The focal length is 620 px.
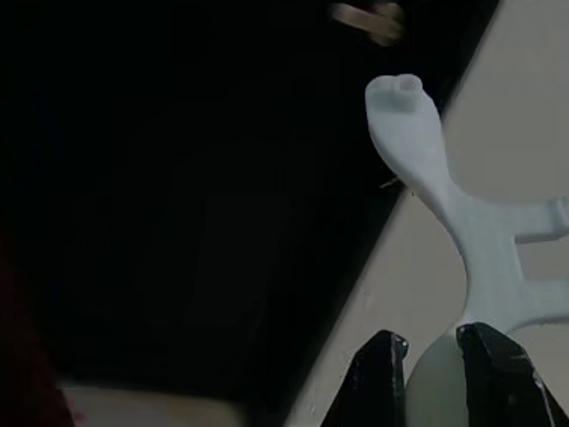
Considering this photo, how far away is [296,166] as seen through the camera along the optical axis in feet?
2.817

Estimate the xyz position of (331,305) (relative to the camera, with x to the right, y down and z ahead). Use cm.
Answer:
(6.8, 13.2, 87.2)

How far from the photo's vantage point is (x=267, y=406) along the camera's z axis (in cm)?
98.1

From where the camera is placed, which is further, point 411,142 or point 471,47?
point 471,47

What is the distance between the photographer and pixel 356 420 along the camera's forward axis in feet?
0.254

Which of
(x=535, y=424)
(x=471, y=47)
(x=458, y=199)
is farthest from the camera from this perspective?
(x=471, y=47)

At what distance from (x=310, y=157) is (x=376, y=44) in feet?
0.571

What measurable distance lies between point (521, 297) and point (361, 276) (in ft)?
2.407

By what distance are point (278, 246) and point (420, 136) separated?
0.791m

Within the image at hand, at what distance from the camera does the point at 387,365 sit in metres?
0.088

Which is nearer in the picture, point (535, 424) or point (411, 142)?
point (535, 424)

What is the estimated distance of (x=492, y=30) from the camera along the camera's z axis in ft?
2.386

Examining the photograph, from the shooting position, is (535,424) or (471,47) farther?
(471,47)

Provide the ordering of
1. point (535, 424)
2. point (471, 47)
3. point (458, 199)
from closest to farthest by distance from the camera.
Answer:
1. point (535, 424)
2. point (458, 199)
3. point (471, 47)

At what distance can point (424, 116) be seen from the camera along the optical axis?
0.422ft

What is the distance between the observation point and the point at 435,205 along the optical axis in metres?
0.119

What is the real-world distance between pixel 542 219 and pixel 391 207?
681 mm

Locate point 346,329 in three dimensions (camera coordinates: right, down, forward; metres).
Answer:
(0.090, 0.168, 0.871)

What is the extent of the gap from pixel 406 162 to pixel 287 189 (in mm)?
751

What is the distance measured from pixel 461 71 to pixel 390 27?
0.335 ft

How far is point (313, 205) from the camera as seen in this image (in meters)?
0.886

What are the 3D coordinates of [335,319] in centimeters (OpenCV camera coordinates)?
(7.4, 15.1, 86.8)

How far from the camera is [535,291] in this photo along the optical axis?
0.354ft
